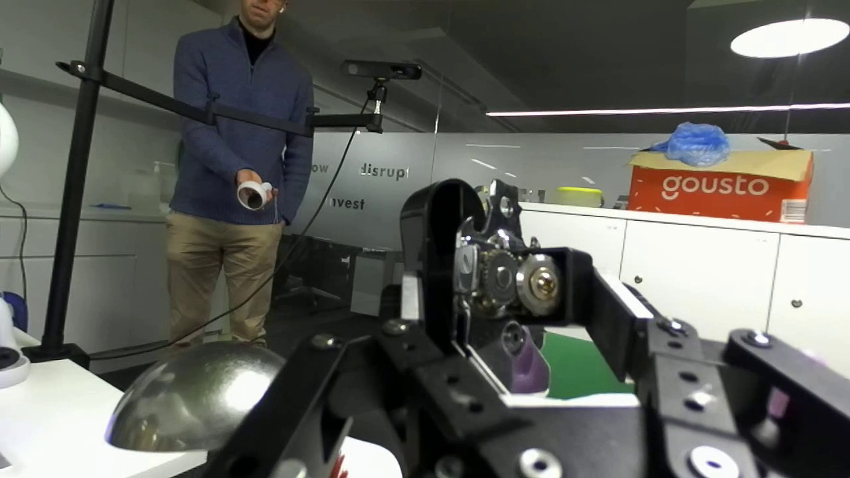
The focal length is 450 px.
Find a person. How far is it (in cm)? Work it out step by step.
Position in the image: (243, 146)
Edge pixels: (178, 167), (310, 173)
Apparent span = √((310 − 178)² + (173 − 167)²) = 132 px
True span ≈ 51.7 cm
Depth = focal length × true span / apparent span = 450 × 51.7 / 132 = 176.2 cm
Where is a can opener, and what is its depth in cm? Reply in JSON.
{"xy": [503, 277], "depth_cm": 16.2}
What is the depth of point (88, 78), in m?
0.805
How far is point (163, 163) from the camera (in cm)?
321.0
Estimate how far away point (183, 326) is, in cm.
185.0
